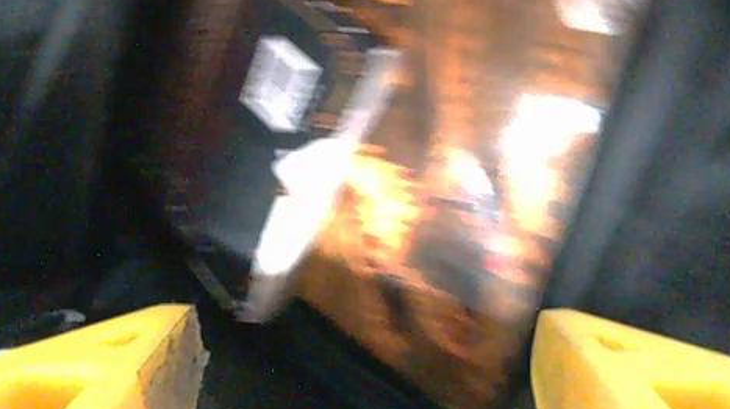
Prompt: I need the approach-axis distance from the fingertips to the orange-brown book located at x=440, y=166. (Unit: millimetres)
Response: That'd be 112 millimetres.

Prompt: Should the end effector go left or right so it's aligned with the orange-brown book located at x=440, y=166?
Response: Confirmed: right.

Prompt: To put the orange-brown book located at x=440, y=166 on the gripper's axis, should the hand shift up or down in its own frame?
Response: It's down in the gripper's frame.

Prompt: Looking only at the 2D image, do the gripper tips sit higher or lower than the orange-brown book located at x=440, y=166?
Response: The gripper tips are lower in the 2D image.

